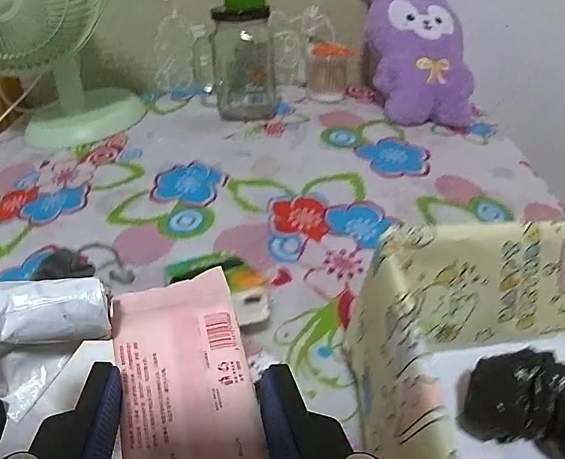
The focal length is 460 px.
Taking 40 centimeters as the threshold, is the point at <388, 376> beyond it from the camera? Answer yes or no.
No.
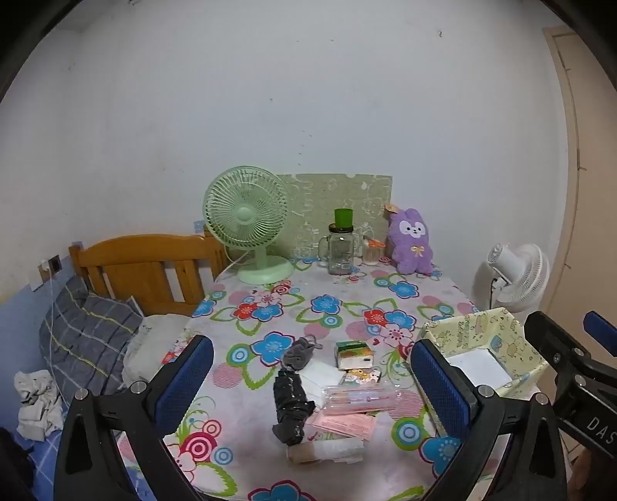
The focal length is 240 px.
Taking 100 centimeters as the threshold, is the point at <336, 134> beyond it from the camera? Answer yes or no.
No.
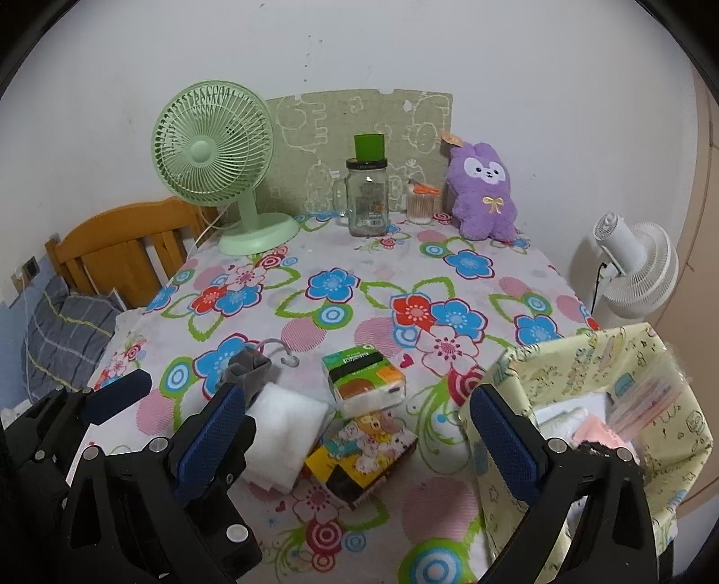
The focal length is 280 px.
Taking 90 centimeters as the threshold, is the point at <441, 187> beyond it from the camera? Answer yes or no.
No.
